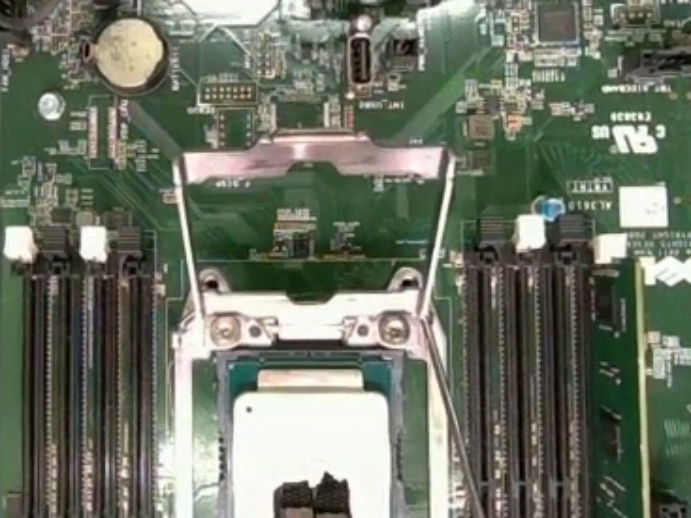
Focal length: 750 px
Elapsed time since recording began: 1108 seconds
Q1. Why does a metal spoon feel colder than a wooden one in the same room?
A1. Metal conducts heat away from your hand faster than wood does.

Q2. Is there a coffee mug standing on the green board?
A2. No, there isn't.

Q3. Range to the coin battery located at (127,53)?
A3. approx. 0.202 m

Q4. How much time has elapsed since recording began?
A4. 1108 seconds

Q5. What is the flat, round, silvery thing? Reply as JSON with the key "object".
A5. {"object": "coin cell battery"}

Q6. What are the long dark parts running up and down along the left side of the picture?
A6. They are memory module slots.

